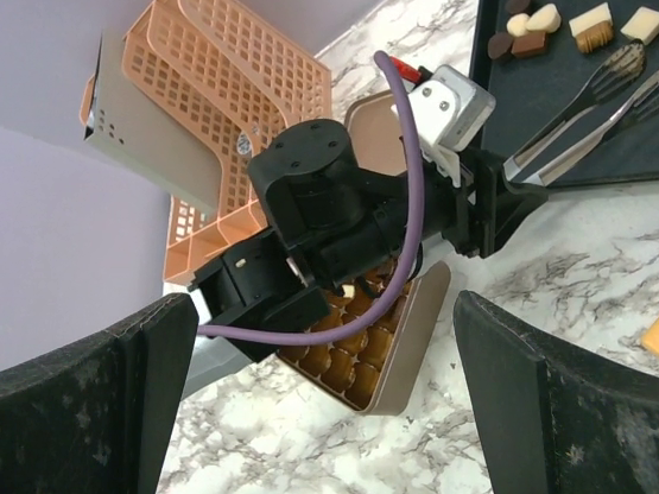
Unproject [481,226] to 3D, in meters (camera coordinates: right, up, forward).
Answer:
(0.119, 0.016, 0.361)

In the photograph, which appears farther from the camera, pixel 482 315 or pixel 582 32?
pixel 582 32

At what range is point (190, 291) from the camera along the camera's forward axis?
34.7 cm

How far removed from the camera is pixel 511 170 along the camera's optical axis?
405mm

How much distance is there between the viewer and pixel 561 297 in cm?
42.6

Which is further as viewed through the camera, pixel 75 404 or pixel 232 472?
pixel 232 472

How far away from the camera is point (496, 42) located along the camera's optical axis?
0.54 metres

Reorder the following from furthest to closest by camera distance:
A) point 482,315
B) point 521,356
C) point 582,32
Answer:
point 582,32 → point 482,315 → point 521,356

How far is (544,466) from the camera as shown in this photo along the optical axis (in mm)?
82

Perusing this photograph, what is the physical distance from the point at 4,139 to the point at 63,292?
0.33 m

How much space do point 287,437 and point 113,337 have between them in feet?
1.89

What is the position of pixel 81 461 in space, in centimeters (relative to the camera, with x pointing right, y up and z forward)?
(-4.5, -3.9, 8.6)

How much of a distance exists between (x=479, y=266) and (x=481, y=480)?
209 millimetres

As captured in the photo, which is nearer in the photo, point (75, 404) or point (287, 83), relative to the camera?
point (75, 404)

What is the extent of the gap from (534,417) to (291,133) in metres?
0.26

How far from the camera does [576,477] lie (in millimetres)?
71

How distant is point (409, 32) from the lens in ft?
2.21

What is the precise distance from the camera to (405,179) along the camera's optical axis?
347 millimetres

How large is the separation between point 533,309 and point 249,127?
1.612ft

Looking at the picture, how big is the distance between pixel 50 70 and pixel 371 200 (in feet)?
2.51

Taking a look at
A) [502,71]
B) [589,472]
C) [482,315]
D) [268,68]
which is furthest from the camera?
[268,68]

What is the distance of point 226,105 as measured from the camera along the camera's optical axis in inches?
27.54

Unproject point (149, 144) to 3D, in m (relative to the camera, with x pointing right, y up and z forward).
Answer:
(-0.253, 0.144, 0.656)
